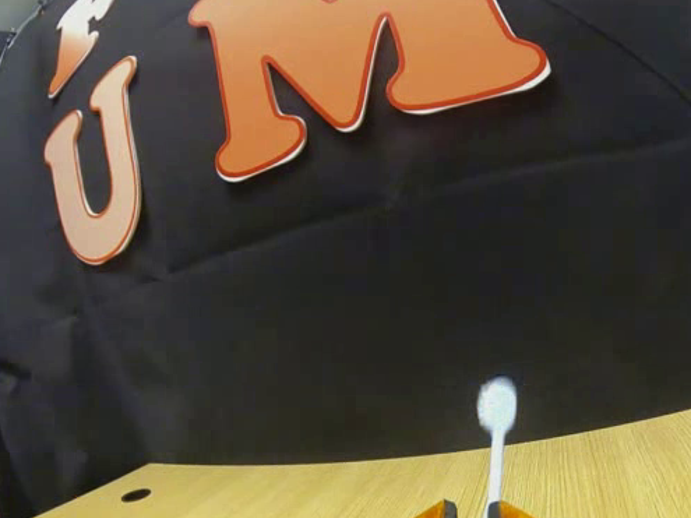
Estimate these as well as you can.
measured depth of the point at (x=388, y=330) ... 459 mm
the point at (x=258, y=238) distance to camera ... 497 mm
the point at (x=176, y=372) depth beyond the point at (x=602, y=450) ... 263 mm
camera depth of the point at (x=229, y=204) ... 504 mm
